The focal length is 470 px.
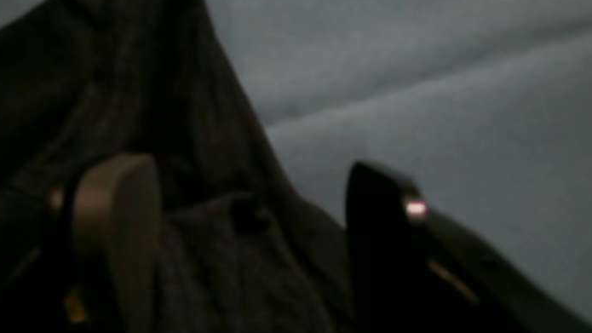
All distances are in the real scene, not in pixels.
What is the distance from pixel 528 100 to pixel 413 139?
48 mm

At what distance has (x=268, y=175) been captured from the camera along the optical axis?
0.579ft

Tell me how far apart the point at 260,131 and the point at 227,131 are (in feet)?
0.045

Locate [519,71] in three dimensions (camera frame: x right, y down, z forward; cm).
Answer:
(8.8, -3.7, 20.1)

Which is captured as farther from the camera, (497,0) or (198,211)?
(497,0)

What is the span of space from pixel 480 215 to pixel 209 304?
0.106 metres

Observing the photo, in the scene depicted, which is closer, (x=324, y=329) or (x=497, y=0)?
(x=324, y=329)

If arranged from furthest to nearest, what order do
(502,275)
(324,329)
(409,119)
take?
(409,119) → (324,329) → (502,275)

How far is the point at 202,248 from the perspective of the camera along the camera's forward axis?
14.6 cm

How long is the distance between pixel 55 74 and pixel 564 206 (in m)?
0.203

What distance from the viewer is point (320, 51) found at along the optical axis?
0.205 metres

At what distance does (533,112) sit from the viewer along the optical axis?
0.637 feet

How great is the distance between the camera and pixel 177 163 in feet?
0.549

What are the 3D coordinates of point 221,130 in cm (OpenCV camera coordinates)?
(-2.9, -1.3, 17.9)

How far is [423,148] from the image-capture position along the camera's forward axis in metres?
0.189

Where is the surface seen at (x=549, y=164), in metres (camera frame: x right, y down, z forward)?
(0.094, 0.000, 0.186)

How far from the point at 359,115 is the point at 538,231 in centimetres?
7.9

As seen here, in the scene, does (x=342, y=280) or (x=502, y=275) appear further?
(x=342, y=280)

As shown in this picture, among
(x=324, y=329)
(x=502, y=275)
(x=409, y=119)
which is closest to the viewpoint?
(x=502, y=275)

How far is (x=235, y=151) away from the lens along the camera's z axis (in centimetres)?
17.8

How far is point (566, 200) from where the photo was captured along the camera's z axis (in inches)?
7.14

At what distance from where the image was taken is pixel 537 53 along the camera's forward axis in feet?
0.668

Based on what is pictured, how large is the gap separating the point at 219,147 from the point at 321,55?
0.205ft
